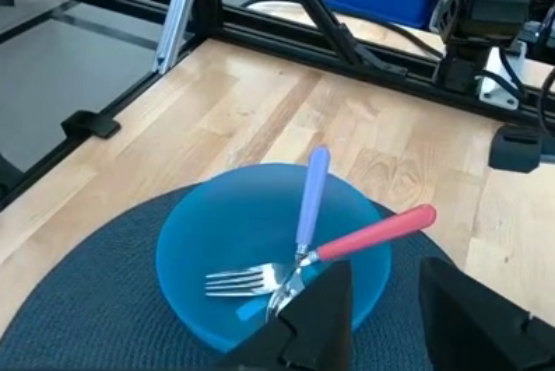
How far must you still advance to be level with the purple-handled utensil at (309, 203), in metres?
0.254 metres
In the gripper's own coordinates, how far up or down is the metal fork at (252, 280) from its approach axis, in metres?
down 0.139 metres
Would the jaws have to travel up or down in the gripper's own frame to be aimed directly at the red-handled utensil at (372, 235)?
down
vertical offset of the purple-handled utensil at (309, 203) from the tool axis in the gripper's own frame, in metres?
down 0.080 metres
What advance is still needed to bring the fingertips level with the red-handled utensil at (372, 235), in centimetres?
21.8 centimetres
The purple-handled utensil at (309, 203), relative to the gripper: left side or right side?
left
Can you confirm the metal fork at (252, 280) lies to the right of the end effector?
nope
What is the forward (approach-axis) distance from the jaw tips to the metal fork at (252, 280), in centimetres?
23.1 centimetres
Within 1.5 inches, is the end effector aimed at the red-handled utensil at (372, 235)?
nope
